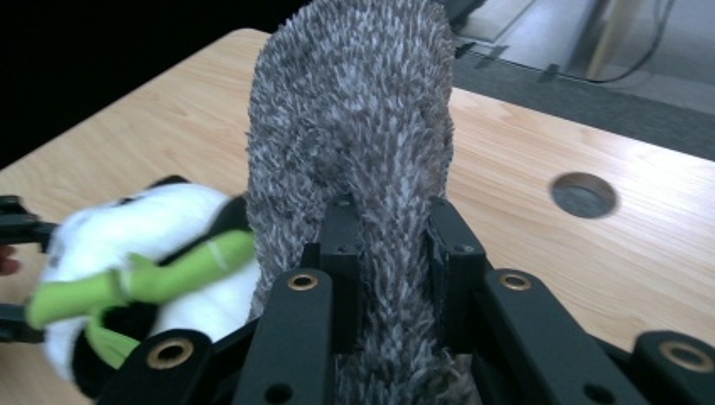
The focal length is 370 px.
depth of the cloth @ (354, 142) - 98 millimeters
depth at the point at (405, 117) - 98 millimeters
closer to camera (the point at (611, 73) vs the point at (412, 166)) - the point at (412, 166)
